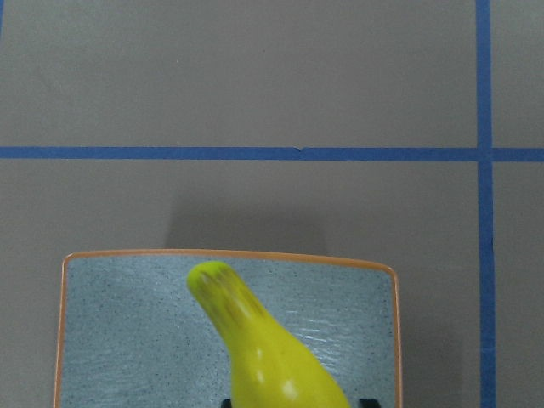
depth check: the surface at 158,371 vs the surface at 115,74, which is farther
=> the surface at 115,74
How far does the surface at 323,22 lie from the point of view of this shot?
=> 0.310 metres
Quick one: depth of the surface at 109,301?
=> 0.256 metres
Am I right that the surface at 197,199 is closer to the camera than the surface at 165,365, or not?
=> no
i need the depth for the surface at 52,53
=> 0.338 metres
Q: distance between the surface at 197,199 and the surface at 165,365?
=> 0.122 metres
